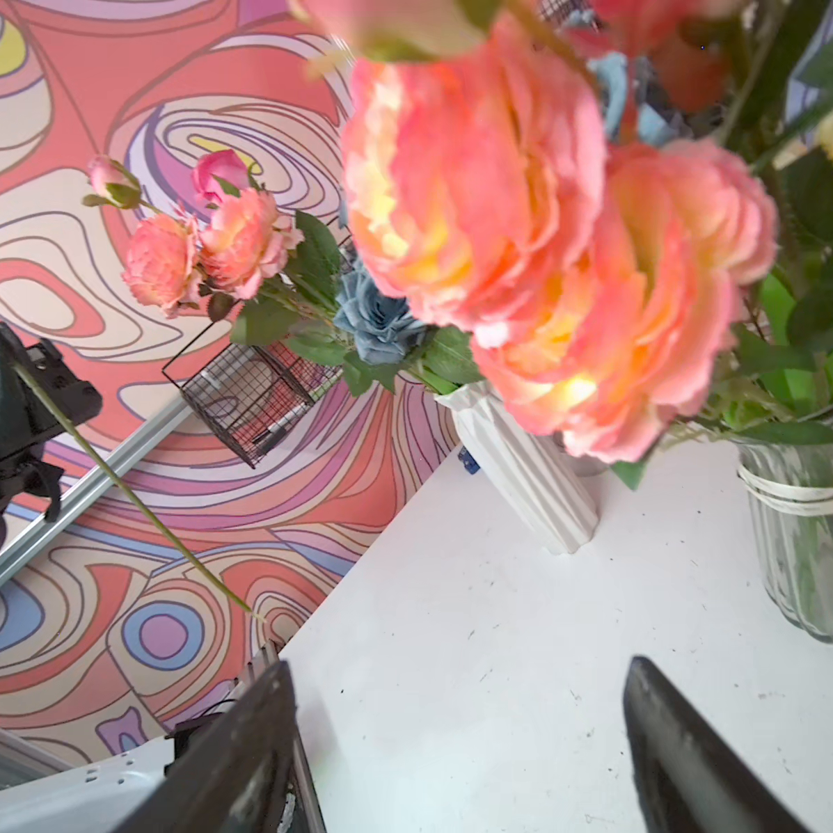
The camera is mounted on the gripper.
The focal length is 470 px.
The off-center distance of the white vase from the gripper centerline is 2.5 inches to the right.
To line the gripper up with the stem at pixel (x=37, y=390), it needs to move 10.9 inches to the left.
Counting only the direction the gripper points, the stem at pixel (x=37, y=390) is ahead of the jaw tips by 8.3 inches.
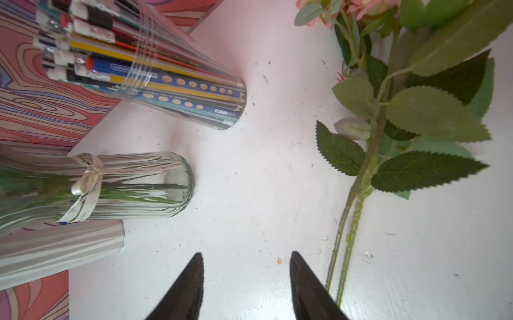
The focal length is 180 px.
The off-center distance of the stem at pixel (x=366, y=194) from the gripper centerline is 4.3 inches to the right.
Counting only the direction the gripper points, the stem at pixel (x=366, y=194) is ahead of the jaw tips by 3.0 inches.
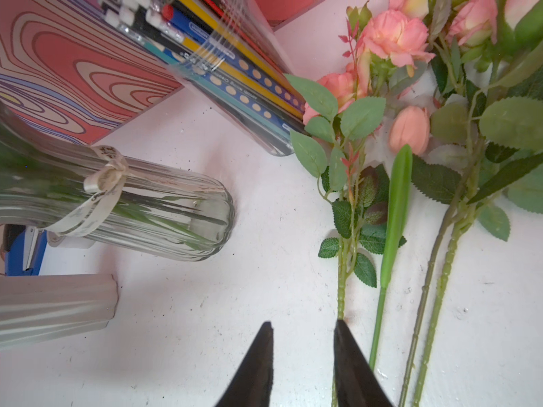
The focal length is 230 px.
The off-center distance of the white vase from the gripper centerline is 13.6 inches to the left.
Counting only the direction the gripper points, the white vase is ahead of the jaw tips by 5.6 inches.
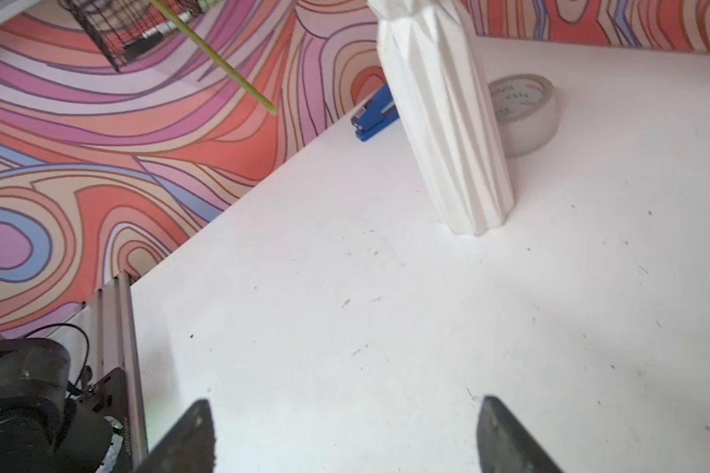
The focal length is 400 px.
The off-center distance of the white vase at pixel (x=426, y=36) from the gripper centerline is 2.2 inches to the right.
Counting only the direction the gripper points, the white vase is ahead of the jaw tips by 10.4 inches.
